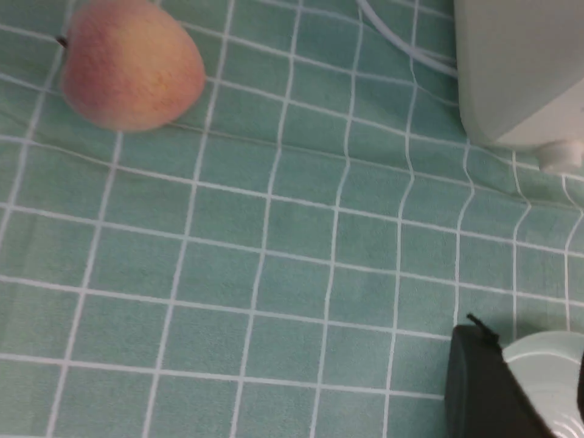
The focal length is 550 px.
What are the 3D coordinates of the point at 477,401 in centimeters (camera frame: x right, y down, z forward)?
(2.9, 2.9, 8.5)

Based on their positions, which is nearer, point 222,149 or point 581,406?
point 581,406

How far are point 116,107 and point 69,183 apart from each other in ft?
0.195

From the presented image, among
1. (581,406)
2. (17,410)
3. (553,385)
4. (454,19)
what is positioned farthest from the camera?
(454,19)

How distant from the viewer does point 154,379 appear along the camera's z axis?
316 millimetres

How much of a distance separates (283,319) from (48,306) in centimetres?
13.3

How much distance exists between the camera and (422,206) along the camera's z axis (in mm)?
390

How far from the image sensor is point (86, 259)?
0.321m

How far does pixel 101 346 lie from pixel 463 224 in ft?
0.839

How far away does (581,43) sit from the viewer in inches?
11.55

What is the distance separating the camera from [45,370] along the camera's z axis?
0.303 metres

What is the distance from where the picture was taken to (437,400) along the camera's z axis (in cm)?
36.1

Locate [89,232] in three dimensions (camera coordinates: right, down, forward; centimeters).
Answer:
(-11.6, 0.8, 32.5)

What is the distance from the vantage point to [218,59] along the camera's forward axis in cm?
37.4

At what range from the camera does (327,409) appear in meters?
0.339

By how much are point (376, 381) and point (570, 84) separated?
0.214 m

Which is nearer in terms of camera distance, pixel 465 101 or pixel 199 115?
pixel 199 115

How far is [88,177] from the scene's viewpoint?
33.1 cm

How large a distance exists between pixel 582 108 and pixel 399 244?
143 millimetres

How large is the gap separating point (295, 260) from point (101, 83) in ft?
0.504

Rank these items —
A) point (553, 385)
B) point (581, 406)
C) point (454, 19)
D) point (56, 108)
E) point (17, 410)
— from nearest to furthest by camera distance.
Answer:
point (581, 406), point (17, 410), point (56, 108), point (553, 385), point (454, 19)

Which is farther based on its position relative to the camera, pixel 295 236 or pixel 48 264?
pixel 295 236

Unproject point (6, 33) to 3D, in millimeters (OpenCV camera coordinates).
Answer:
(-171, -112, 344)
